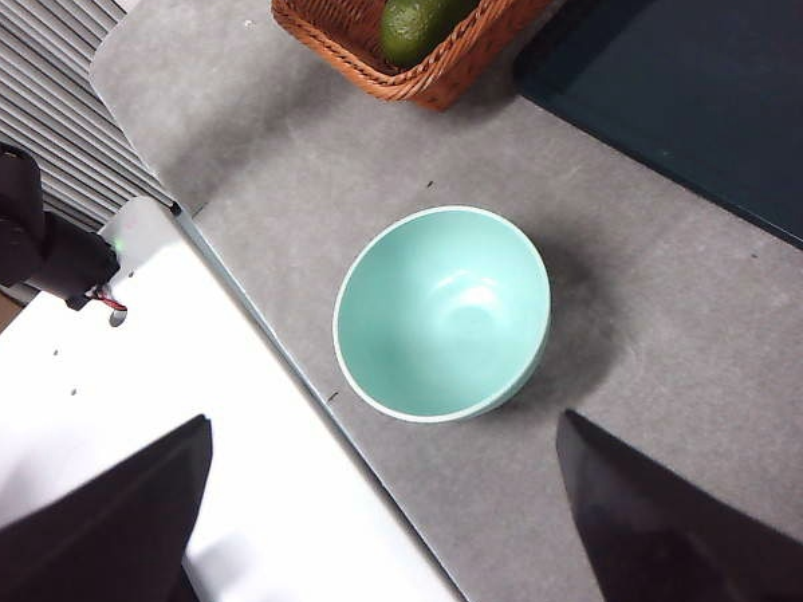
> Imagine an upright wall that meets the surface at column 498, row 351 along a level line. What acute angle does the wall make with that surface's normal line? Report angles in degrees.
8
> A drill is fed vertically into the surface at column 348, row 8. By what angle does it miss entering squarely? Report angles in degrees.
57
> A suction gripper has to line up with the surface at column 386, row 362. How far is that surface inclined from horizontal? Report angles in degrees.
64
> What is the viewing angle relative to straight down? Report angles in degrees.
33
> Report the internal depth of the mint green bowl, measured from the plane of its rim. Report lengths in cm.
5.3
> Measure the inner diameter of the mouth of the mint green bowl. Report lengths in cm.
11.3
